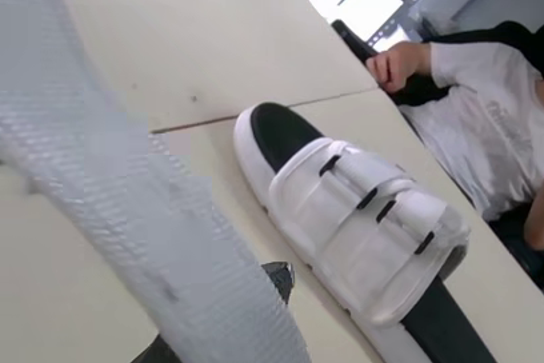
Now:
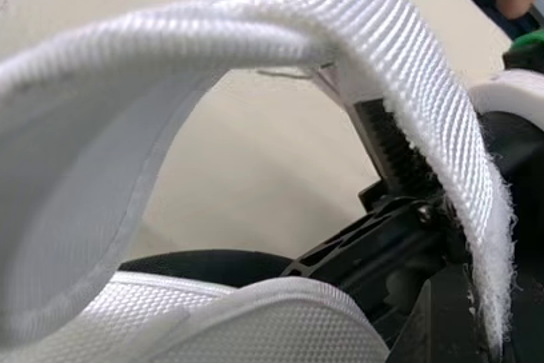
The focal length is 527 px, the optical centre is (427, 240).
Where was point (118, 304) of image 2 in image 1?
out of view
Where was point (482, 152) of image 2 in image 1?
out of view
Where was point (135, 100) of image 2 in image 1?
out of view
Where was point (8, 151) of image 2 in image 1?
out of view
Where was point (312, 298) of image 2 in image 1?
out of view
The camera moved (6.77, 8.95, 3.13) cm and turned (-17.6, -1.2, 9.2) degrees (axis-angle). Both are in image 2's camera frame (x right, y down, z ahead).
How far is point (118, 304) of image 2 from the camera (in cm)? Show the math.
Match in image 1: out of view, so can't triangulate
Depth: about 9.2 cm
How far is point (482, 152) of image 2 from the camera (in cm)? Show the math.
Match in image 1: out of view, so can't triangulate
Depth: about 8.4 cm
